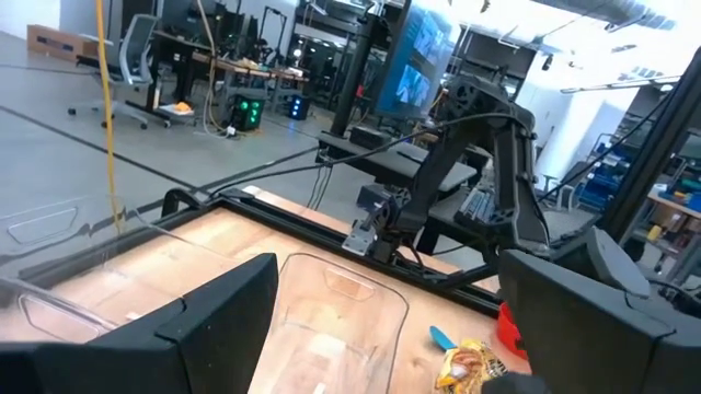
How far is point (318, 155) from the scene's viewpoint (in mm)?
1228

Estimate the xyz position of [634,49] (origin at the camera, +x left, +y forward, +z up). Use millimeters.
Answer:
(-3726, 4649, 1996)

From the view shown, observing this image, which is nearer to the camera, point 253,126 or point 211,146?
point 211,146

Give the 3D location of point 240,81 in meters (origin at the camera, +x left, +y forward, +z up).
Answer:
(1.550, 4.842, 1.628)

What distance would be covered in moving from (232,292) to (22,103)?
4.405 m

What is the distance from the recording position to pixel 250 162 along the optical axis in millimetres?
3692

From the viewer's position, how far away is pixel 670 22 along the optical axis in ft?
14.366

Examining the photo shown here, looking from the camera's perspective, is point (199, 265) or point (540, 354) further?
point (199, 265)

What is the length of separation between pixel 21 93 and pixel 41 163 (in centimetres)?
176.0

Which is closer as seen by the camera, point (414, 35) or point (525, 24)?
point (414, 35)

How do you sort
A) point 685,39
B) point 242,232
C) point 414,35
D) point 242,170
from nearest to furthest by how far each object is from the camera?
point 242,232
point 414,35
point 242,170
point 685,39

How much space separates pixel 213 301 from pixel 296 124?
5.406 m

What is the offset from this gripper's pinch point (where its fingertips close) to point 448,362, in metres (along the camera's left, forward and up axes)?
(-0.109, 0.334, -0.185)

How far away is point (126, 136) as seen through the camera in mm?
3281

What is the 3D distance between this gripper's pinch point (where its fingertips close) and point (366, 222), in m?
0.749

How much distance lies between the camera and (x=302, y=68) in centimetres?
516.8

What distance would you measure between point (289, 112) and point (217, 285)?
5.463m

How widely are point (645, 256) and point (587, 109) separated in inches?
89.15

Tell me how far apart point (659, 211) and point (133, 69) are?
6.613 meters

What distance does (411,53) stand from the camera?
109.3cm

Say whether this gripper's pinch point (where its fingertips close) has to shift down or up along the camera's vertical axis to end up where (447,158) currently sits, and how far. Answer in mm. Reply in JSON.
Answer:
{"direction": "up", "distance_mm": 92}

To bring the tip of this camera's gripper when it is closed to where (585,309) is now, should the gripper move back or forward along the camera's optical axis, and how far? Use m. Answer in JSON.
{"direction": "back", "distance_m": 0.038}

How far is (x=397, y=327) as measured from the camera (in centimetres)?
57.2

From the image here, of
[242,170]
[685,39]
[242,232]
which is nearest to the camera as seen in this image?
[242,232]

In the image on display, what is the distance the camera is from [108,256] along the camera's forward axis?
19.60 inches

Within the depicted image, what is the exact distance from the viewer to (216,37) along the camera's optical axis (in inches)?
168.15

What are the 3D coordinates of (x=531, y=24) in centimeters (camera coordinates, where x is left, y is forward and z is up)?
(-246.9, 486.8, 243.6)
